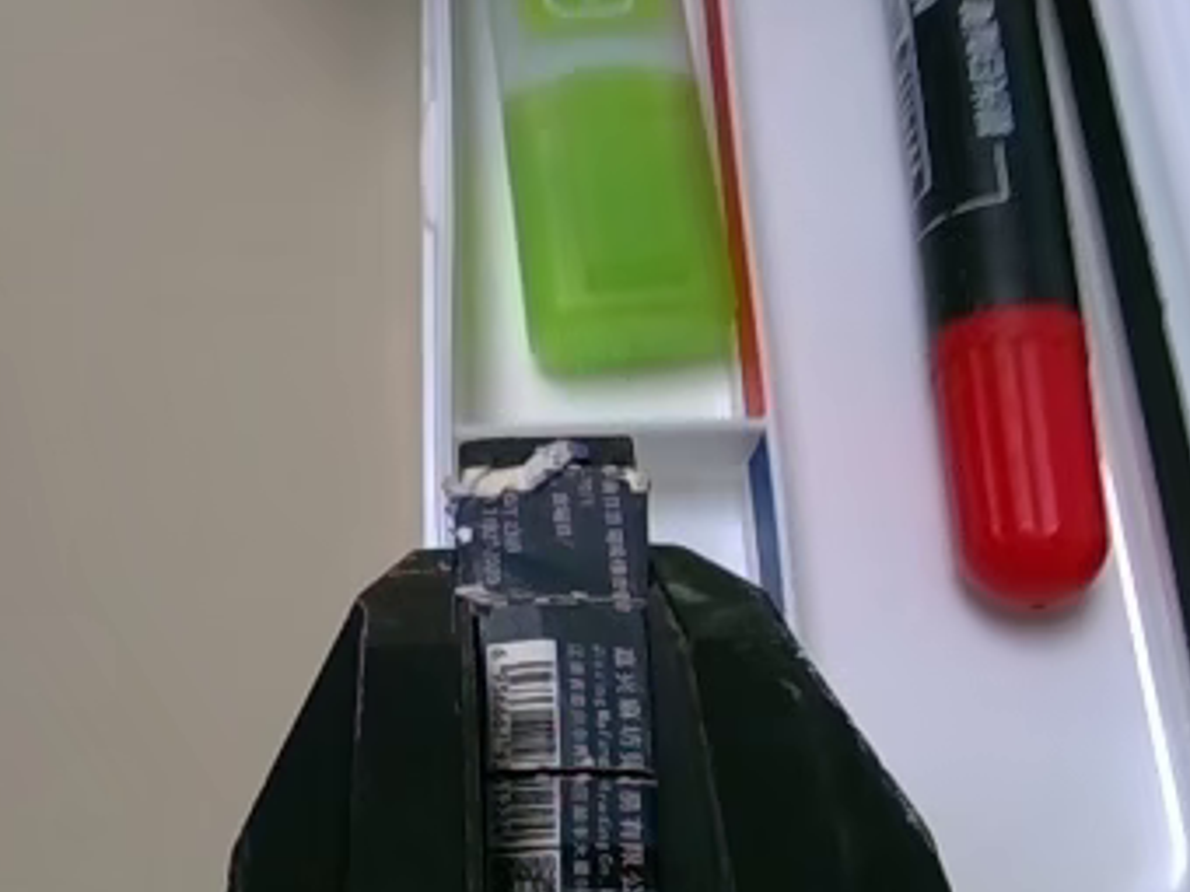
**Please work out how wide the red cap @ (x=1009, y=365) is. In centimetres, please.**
1.6 cm

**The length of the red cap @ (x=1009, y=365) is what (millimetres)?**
34 mm

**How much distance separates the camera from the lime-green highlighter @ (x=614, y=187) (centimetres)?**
17.1 cm

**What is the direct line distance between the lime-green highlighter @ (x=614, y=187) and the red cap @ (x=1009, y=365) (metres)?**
0.051 m

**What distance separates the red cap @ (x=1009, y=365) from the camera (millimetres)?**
156 mm

